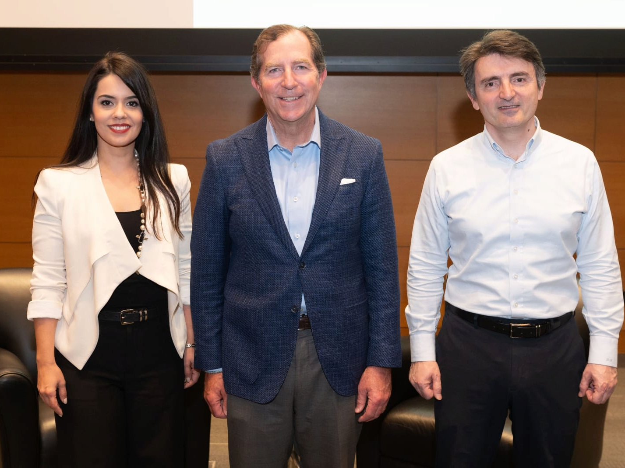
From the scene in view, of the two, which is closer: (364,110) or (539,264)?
(539,264)

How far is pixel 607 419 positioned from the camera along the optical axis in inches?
144

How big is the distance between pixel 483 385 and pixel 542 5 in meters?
2.78

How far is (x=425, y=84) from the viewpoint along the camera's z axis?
4621 millimetres

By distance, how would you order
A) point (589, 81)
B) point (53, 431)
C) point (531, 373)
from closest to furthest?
point (531, 373)
point (53, 431)
point (589, 81)

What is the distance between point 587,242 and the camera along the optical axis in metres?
1.93

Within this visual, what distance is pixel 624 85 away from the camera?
4.59 metres

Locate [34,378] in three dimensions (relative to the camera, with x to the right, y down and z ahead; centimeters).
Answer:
(-128, 67, 278)

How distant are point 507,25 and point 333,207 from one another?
259 cm

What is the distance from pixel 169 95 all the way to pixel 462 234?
130 inches

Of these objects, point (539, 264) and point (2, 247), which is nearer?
point (539, 264)

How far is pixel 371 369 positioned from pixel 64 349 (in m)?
0.95

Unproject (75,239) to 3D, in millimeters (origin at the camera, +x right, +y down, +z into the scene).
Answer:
(-746, 16, 1886)

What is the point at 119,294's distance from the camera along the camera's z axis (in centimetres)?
190

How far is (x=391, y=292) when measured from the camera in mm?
1856

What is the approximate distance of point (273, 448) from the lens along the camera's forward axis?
1.82m

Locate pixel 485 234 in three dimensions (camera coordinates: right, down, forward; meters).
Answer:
(0.55, 0.00, 1.91)

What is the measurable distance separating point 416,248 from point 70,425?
124 centimetres

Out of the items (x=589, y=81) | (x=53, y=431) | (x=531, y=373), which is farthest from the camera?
(x=589, y=81)

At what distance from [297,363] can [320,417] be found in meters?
0.18

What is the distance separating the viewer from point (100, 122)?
196 centimetres

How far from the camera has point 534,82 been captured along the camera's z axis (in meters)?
1.93

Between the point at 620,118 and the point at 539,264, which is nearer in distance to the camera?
the point at 539,264
